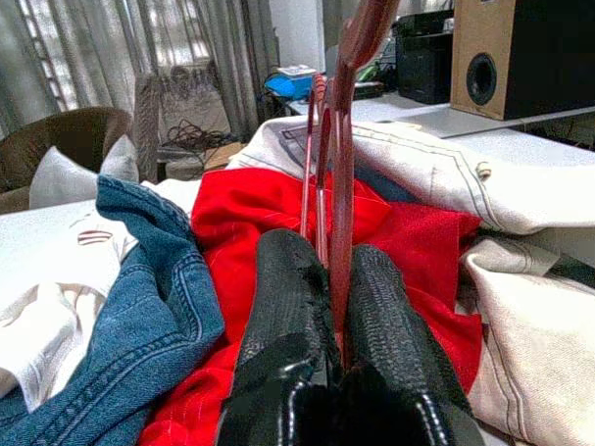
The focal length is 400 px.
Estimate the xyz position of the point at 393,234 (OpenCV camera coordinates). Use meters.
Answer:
(0.065, 0.008, 0.267)

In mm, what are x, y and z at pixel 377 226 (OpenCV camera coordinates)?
(56, 3, 275)

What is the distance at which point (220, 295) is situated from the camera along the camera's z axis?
25.6 cm

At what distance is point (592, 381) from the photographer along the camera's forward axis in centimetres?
20.6

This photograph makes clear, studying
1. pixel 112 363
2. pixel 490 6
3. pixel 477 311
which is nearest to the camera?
pixel 112 363

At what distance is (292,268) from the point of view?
0.240 feet

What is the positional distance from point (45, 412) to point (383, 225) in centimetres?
21.2

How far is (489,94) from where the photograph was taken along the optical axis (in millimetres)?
866

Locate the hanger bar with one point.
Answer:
(342,167)

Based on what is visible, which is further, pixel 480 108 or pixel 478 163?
pixel 480 108

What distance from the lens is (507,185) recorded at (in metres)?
0.26

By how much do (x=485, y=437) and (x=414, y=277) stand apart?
9.7cm

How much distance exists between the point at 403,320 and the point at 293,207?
21.4cm

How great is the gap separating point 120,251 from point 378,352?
429 millimetres

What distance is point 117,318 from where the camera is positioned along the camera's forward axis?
214mm

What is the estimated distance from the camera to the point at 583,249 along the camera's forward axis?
0.29 metres

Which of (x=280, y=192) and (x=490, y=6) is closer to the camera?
(x=280, y=192)

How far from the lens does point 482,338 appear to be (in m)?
0.24
